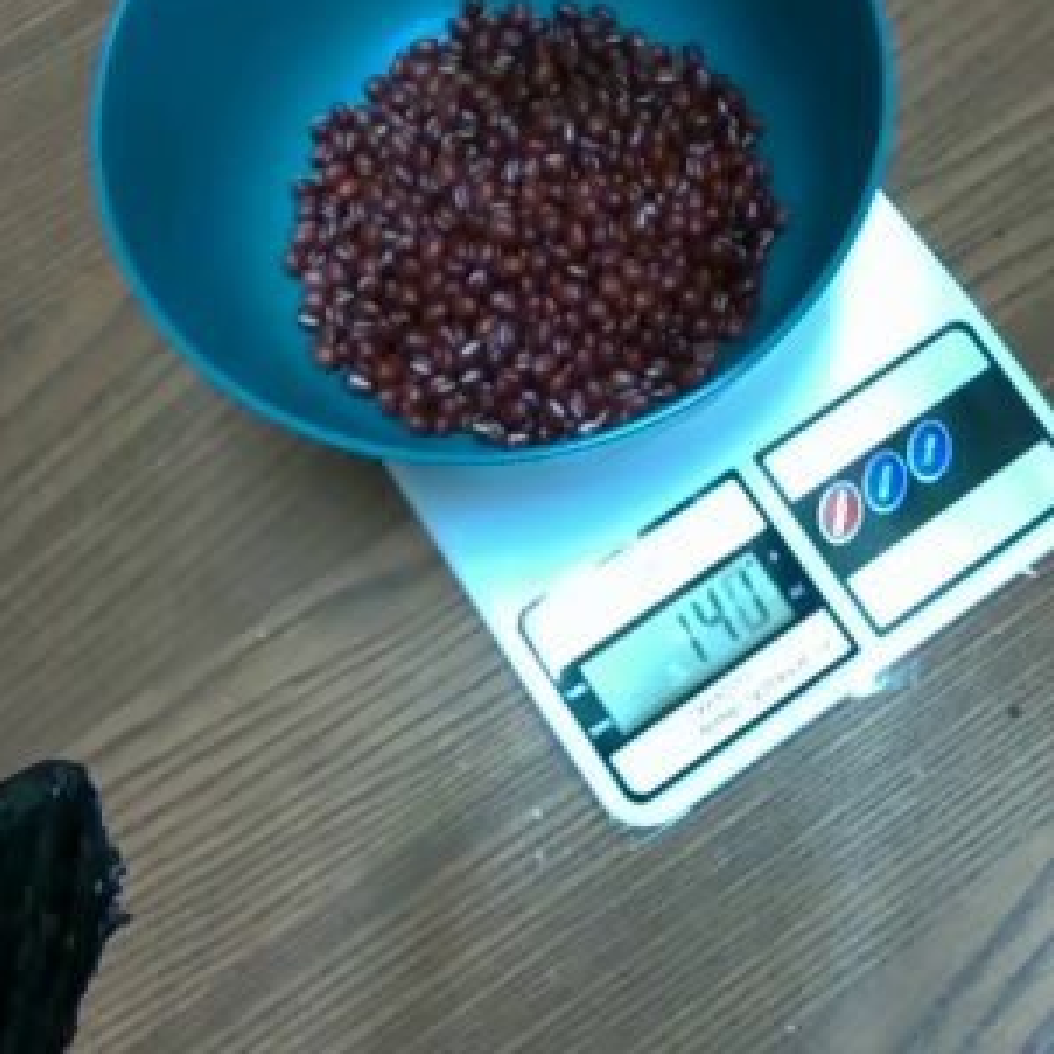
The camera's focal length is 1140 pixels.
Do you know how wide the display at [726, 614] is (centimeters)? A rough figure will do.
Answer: 2 centimeters.
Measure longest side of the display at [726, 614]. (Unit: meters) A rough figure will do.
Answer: 0.05 meters.
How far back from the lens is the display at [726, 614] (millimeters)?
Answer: 289 millimeters.
